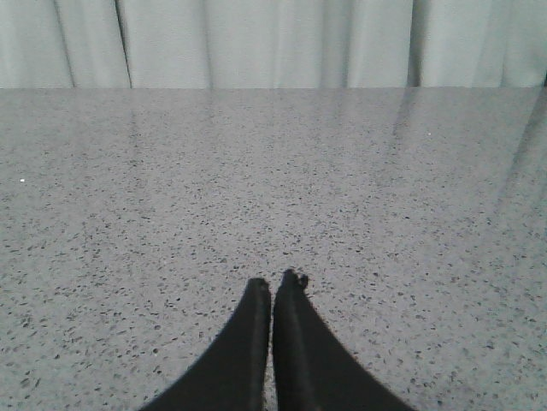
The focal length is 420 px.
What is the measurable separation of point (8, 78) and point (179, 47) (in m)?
0.211

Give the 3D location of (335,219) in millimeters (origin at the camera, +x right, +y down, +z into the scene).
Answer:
(43, 22, 295)

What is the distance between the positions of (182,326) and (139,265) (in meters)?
0.056

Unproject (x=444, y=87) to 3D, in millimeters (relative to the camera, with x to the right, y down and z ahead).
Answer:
(255, -151, 638)

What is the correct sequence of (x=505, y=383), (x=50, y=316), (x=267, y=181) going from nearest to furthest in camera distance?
1. (x=505, y=383)
2. (x=50, y=316)
3. (x=267, y=181)

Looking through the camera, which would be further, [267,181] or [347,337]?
[267,181]

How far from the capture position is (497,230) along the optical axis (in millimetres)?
289

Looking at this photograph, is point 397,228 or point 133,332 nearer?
point 133,332

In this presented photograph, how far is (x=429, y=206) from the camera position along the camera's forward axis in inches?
12.46

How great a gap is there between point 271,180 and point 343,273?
0.126 metres

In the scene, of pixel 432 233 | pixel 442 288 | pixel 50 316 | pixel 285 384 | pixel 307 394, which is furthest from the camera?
pixel 432 233

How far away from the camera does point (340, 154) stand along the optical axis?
40.1 centimetres

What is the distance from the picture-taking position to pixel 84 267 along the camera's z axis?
9.42 inches

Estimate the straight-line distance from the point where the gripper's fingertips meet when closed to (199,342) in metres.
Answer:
0.094

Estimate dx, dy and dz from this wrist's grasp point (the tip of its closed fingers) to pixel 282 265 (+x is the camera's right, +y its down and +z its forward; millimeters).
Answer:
(5, 12, 131)

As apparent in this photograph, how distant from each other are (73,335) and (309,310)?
0.150 meters

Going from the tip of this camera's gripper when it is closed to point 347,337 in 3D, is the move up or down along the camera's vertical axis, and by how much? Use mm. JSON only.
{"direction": "down", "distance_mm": 38}

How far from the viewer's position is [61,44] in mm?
520

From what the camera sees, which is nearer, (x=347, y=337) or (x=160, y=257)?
(x=347, y=337)

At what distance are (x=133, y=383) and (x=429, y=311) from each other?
14.5 cm

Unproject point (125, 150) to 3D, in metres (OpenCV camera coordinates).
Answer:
(-0.138, -0.035, 0.393)

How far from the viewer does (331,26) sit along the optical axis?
0.589 metres

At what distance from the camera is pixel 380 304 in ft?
0.726

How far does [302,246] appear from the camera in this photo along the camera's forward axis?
26.5 centimetres

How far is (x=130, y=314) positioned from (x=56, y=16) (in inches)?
17.33

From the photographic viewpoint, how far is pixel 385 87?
2.055 feet

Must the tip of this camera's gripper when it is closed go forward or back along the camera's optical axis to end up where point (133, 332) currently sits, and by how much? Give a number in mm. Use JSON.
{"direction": "forward", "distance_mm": 83}
